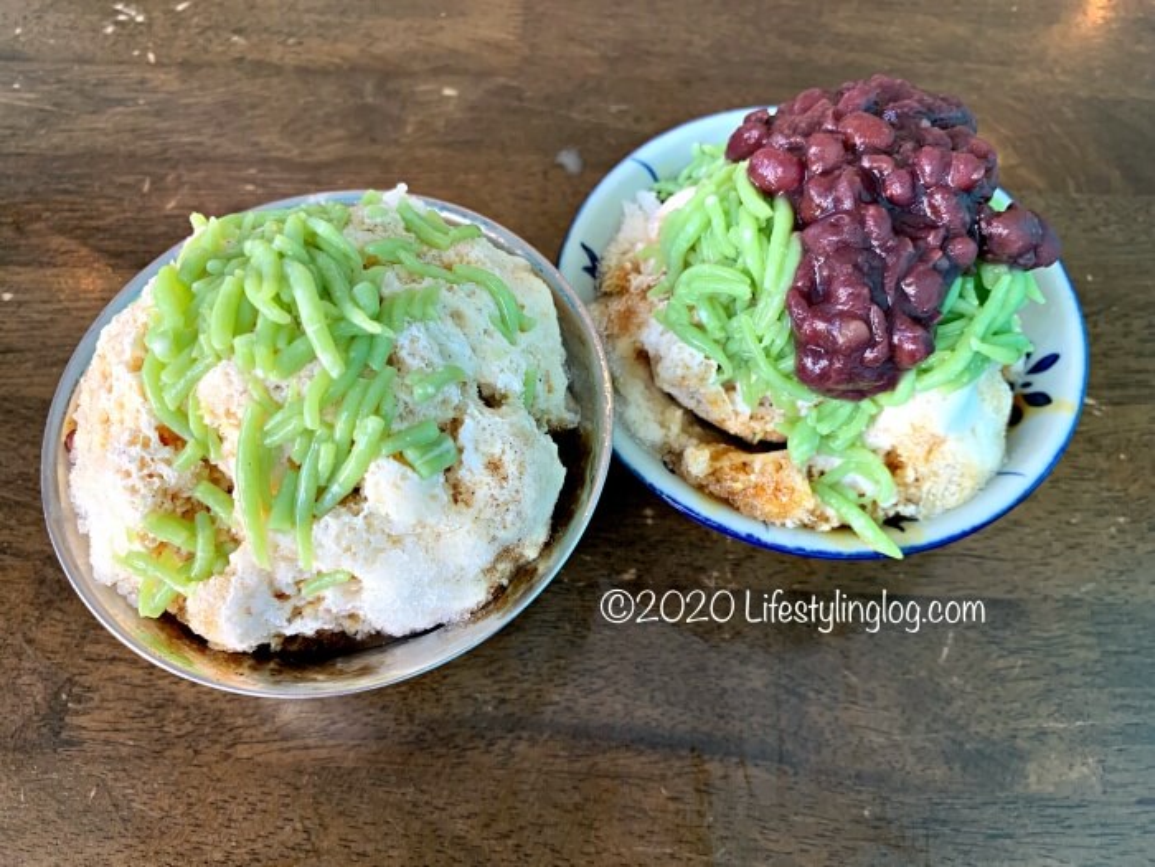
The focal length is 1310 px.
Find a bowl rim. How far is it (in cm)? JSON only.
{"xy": [490, 621], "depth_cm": 30.3}
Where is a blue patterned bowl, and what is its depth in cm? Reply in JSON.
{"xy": [1028, 416], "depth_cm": 35.7}
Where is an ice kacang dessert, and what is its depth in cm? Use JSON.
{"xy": [322, 425], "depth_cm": 26.9}
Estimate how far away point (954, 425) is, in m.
0.332
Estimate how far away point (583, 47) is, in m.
0.443
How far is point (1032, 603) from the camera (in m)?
0.363
